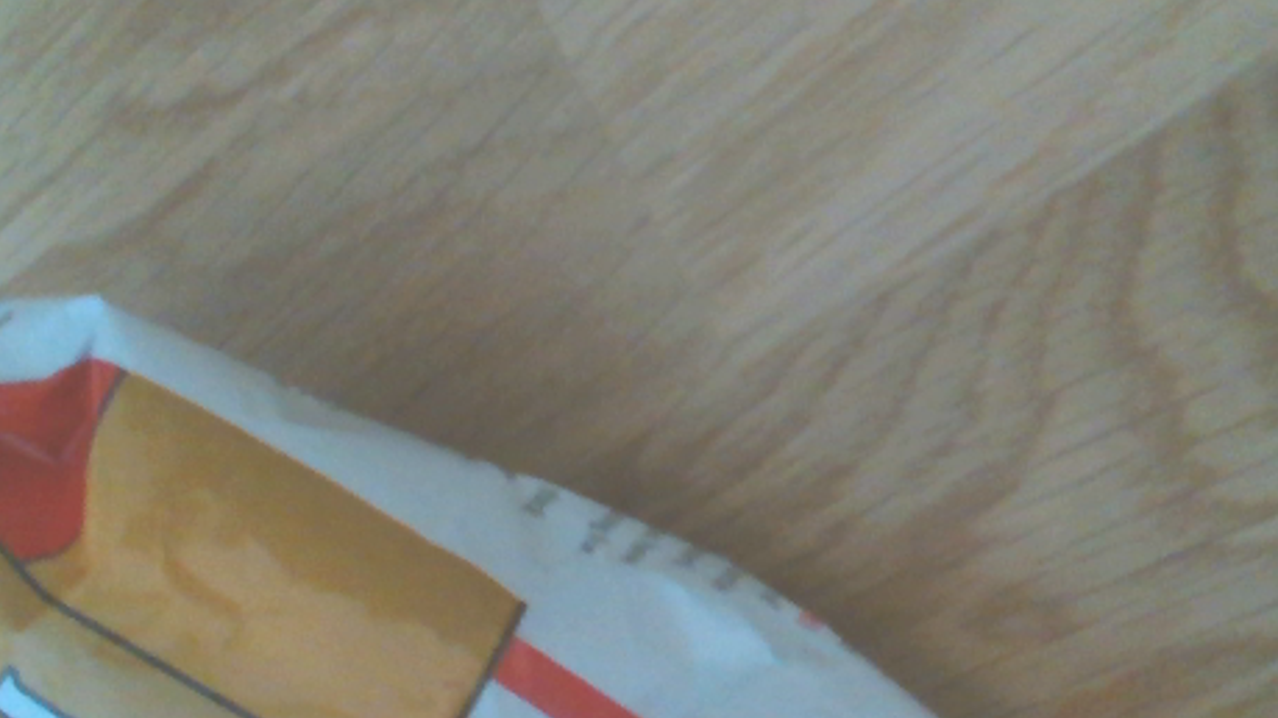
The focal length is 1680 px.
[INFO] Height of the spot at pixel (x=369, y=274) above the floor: 0 cm
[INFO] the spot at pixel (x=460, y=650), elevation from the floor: 5 cm
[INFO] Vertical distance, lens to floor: 14 cm
